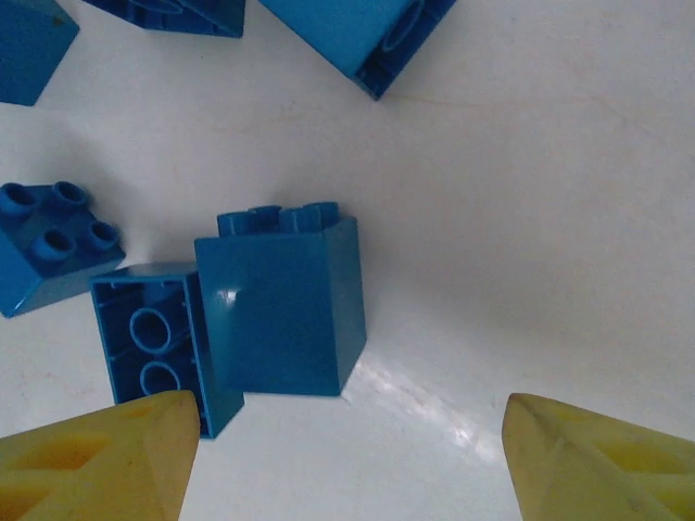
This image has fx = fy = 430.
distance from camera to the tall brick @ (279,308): 0.096 meters.
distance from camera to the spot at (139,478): 0.070 meters.
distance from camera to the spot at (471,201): 0.111 meters.
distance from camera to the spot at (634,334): 0.108 meters.
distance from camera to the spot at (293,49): 0.114 meters.
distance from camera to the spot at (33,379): 0.163 meters.
